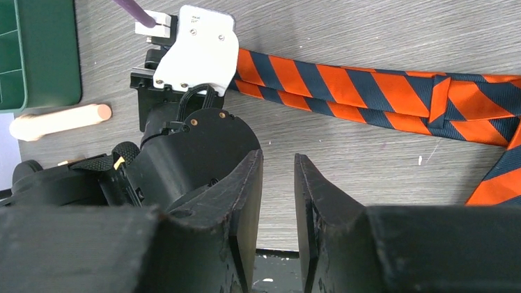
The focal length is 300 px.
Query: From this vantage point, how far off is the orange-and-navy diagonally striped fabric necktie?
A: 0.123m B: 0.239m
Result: B
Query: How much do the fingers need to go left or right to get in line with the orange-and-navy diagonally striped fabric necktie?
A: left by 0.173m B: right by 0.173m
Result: B
